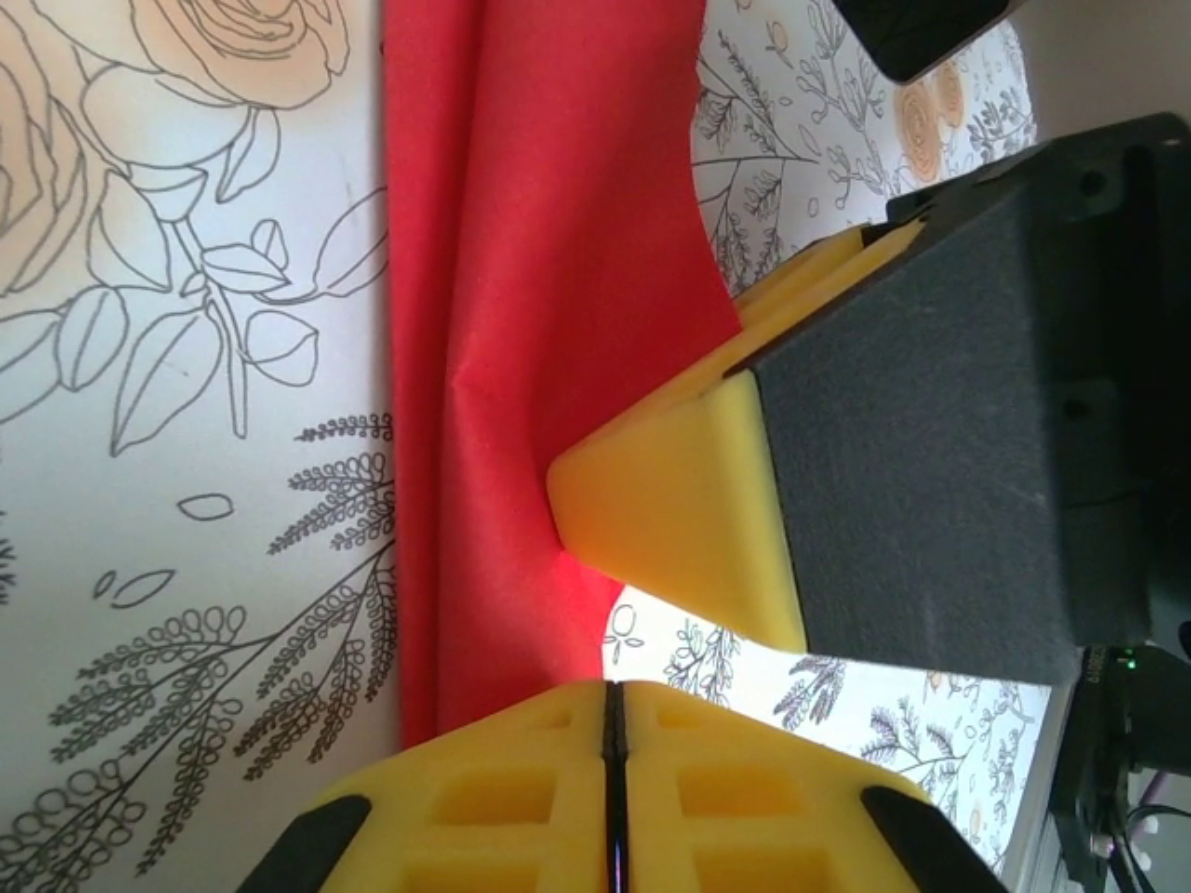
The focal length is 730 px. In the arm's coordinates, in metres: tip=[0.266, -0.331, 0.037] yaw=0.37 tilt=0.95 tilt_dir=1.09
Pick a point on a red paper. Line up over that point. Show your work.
Red paper: at (555, 278)
Where the gripper would land: (546, 697)
Error right in the image ~ 0.000 m
Error up in the image ~ 0.061 m
Image right, in the arm's axes = (cos(yaw), sin(yaw)) = (cos(0.37), sin(0.37)) = (0.932, 0.362)
Image up, in the arm's axes = (-sin(yaw), cos(yaw)) = (-0.362, 0.932)
Move = error right * image right + error up * image up = 0.000 * (0.932, 0.362) + 0.061 * (-0.362, 0.932) = (-0.022, 0.057) m
Goal = tip + move = (0.266, -0.331) + (-0.022, 0.057) = (0.244, -0.274) m
Distance to move = sqrt((-0.022)**2 + 0.057**2) = 0.061 m
Lined up before the move (within 0.02 m)? 0.061 >= 0.02, so no
